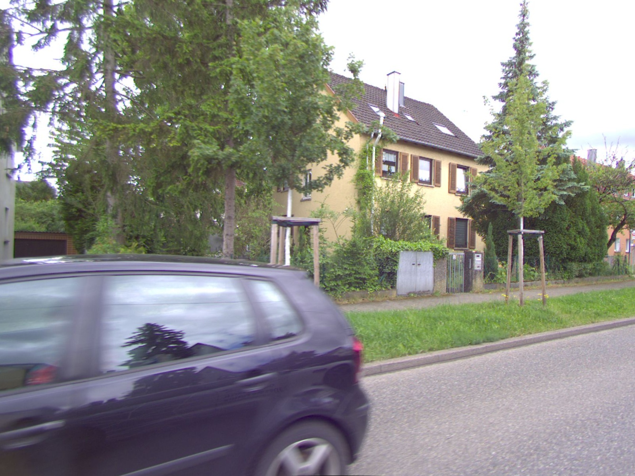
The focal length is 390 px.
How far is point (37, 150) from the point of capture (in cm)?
1063

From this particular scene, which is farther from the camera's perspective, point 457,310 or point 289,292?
point 457,310

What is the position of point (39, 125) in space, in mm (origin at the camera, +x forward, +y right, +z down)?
(11212, -7632, -2969)

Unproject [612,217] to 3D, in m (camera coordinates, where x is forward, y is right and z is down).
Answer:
(18.47, 14.55, -0.95)

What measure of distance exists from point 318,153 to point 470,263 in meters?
7.86

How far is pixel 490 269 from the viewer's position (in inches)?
504

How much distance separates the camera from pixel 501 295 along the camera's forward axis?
957cm

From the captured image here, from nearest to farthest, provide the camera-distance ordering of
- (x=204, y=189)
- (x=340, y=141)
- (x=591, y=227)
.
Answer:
(x=340, y=141), (x=204, y=189), (x=591, y=227)

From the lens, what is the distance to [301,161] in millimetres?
5731

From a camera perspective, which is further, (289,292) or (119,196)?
(119,196)

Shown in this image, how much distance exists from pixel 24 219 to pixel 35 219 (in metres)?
1.31

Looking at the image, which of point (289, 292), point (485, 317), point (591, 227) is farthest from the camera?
point (591, 227)

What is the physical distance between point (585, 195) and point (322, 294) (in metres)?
16.1

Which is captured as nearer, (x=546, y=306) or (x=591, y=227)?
(x=546, y=306)

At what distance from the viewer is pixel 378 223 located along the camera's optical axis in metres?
12.8

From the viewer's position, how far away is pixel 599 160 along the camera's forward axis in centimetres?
1843

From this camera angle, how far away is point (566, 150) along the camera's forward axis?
14.1m

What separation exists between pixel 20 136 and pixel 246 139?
7210 millimetres

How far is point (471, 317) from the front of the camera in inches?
276

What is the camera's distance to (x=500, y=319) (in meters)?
6.79

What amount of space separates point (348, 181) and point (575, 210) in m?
9.40

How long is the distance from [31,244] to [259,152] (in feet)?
82.5

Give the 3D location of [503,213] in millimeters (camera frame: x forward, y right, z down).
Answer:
(15606, 7622, -982)
